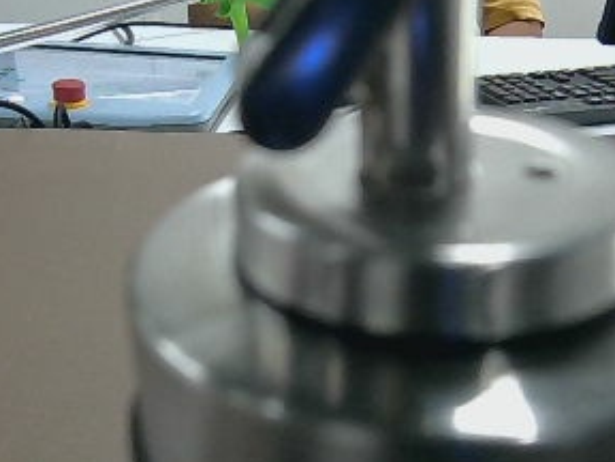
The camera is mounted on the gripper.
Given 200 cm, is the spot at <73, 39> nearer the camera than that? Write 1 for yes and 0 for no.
1
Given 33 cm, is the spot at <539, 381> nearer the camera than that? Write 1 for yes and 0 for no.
1
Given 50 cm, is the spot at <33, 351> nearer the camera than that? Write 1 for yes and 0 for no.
1
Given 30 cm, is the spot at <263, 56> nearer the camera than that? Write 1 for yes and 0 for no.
1
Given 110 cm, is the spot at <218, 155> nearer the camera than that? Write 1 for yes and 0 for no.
1
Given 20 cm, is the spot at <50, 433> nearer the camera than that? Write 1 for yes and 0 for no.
0
